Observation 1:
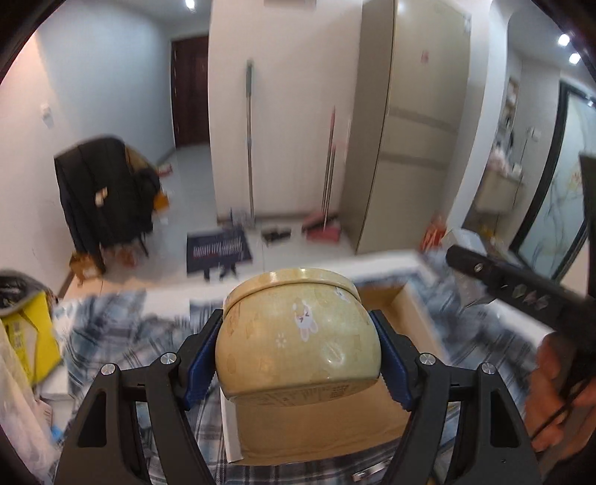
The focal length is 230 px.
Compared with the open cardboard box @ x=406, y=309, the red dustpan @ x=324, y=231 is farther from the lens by 130 centimeters.
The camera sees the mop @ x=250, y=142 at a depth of 132 centimeters.
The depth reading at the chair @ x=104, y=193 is 85 centimeters.
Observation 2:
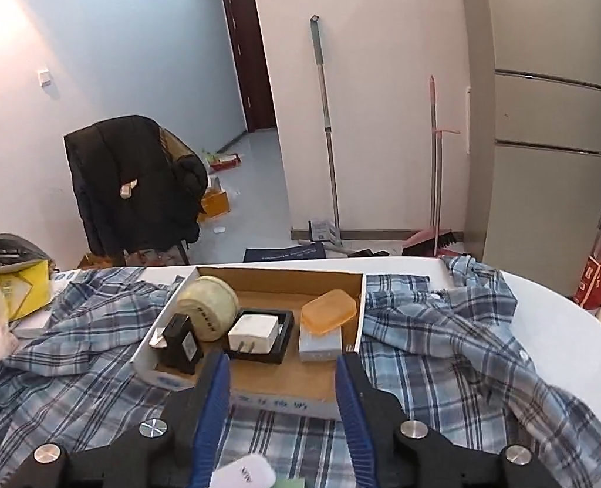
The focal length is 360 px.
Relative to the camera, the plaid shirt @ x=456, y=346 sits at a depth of 33 centimeters.
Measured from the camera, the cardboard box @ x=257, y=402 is 32 centimeters away.
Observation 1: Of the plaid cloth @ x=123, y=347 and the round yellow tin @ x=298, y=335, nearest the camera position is the round yellow tin.
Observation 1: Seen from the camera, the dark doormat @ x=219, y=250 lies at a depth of 147 centimeters.
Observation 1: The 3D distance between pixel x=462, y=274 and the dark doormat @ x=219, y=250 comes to 148 centimeters.
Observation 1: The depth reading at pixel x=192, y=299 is 30 centimeters.
